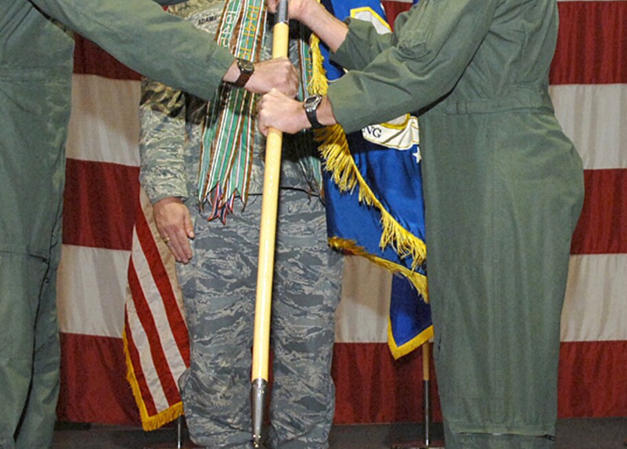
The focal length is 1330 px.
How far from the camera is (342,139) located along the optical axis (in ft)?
10.7

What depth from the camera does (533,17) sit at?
8.92ft

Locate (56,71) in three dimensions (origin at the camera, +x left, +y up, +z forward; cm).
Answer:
(55, 33, 290)

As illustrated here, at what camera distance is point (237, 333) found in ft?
12.0

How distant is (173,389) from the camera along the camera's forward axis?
213 inches

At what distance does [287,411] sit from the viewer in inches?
142

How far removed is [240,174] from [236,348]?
0.47 meters

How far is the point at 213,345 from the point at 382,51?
1.16 m

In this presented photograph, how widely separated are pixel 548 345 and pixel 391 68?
0.65m

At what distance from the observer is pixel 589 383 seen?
6043 millimetres

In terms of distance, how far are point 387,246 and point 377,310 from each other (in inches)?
105

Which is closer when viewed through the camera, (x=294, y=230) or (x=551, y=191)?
(x=551, y=191)

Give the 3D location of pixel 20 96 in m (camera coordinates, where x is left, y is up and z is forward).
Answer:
(0.61, 0.27, 2.81)

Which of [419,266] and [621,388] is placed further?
[621,388]

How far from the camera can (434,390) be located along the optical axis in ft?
19.6

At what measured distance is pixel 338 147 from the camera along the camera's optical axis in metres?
3.28

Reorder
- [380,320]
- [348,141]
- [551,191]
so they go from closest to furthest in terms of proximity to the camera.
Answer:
[551,191] < [348,141] < [380,320]

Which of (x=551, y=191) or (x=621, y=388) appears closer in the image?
(x=551, y=191)

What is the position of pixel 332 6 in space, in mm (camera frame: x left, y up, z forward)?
(-46, 519, 3163)

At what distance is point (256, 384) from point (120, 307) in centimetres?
348

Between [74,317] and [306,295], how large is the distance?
2600 mm

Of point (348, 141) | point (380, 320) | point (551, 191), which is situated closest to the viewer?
point (551, 191)

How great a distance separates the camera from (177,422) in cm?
548
